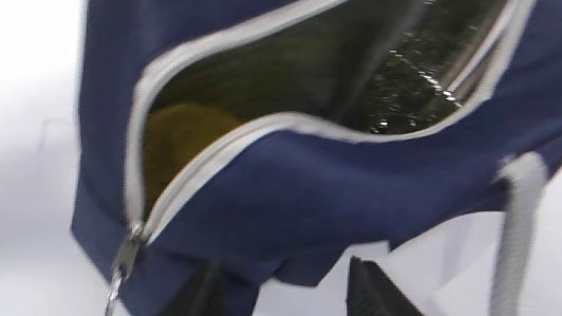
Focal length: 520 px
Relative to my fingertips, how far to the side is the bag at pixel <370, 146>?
That's 3.1 centimetres right.
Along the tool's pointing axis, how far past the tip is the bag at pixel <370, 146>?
About 7.0 centimetres.
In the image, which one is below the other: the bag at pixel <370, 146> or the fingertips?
The fingertips appear below the bag at pixel <370, 146> in the image.
